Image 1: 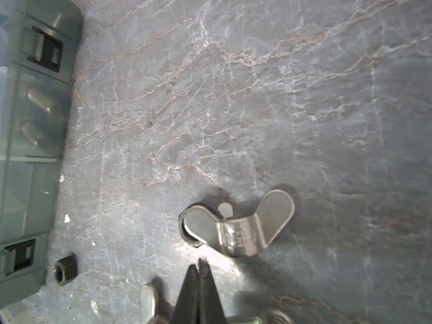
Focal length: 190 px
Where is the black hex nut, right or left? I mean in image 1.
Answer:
left
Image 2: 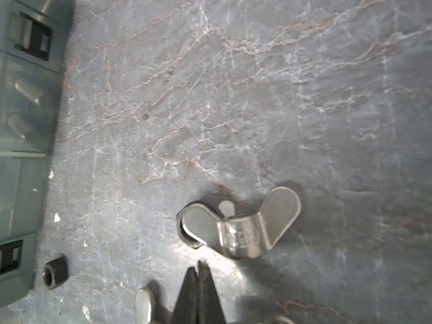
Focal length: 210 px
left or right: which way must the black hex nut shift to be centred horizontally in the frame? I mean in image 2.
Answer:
right
